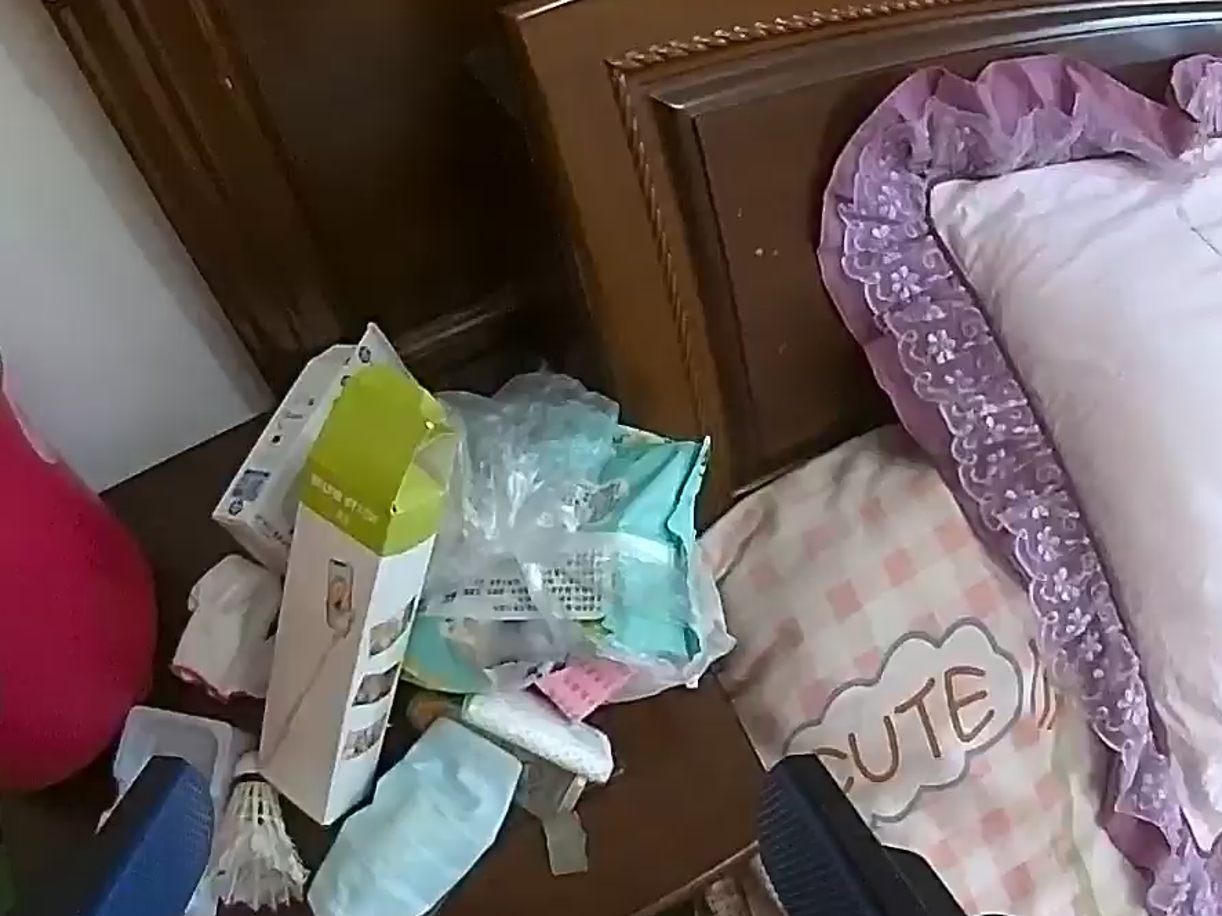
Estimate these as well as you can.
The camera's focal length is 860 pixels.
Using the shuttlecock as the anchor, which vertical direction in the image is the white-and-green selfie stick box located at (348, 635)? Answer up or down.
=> up
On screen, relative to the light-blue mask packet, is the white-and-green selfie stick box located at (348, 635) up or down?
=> up
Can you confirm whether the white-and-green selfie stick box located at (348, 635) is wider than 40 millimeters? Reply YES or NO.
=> YES
